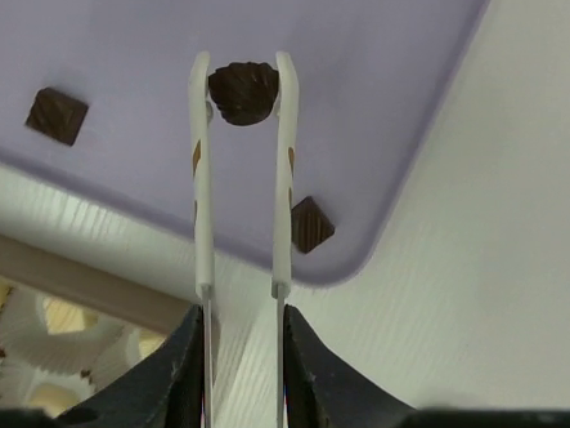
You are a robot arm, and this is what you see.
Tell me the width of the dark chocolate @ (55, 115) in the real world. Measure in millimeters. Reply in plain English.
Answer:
A gripper closing on the dark chocolate @ (55, 115) needs an opening of about 28 millimeters.
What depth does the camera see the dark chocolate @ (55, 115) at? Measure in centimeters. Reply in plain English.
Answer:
In camera coordinates, the dark chocolate @ (55, 115) has a depth of 28.4 centimeters.
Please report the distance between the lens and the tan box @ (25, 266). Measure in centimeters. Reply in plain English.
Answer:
The camera is separated from the tan box @ (25, 266) by 28.3 centimeters.
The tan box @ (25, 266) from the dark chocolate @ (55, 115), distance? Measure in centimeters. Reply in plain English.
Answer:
The distance from the tan box @ (25, 266) to the dark chocolate @ (55, 115) is 8.7 centimeters.
